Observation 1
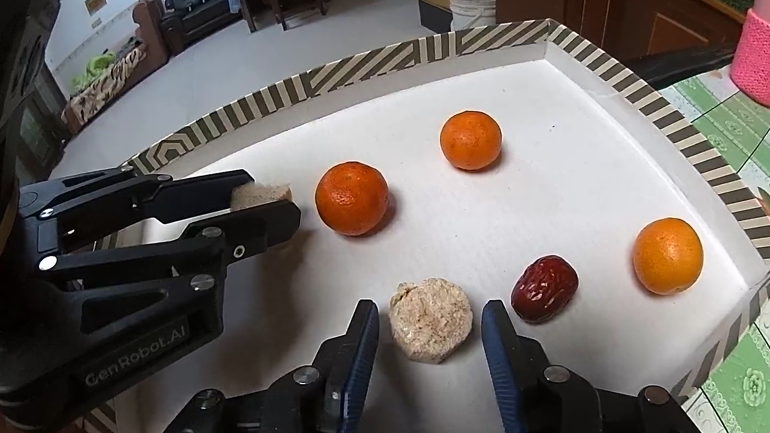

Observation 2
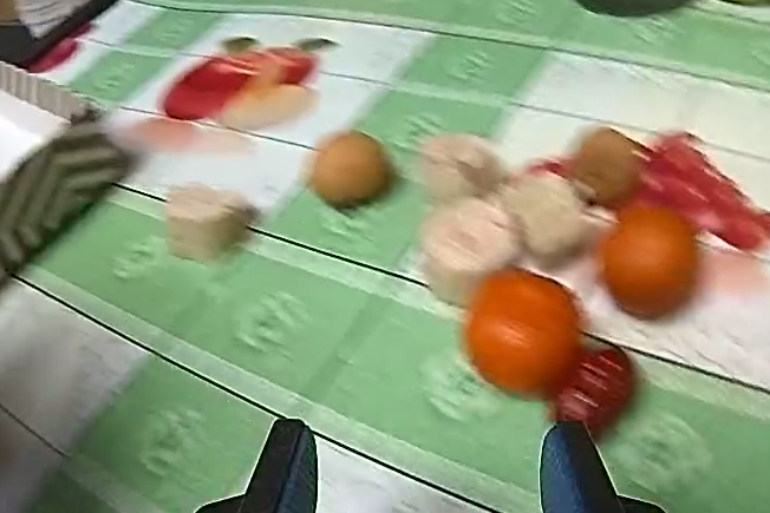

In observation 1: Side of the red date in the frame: right.
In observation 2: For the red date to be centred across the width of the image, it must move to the left.
